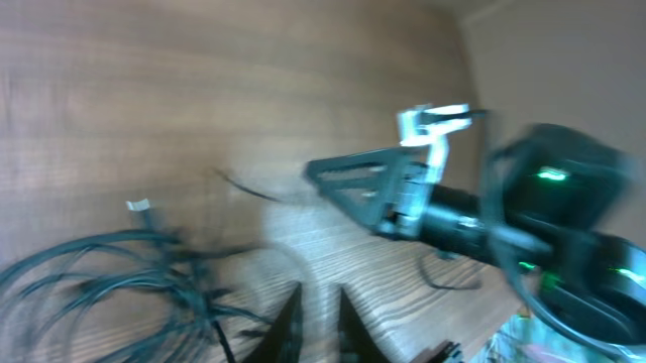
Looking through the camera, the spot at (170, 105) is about 0.35 meters away.
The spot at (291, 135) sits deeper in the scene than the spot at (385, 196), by 0.20 meters.
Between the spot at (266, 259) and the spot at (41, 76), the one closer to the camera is the spot at (41, 76).
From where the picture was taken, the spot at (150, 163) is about 0.32 meters away.
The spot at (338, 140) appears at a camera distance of 0.50 meters.
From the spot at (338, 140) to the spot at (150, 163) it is 0.27 meters.
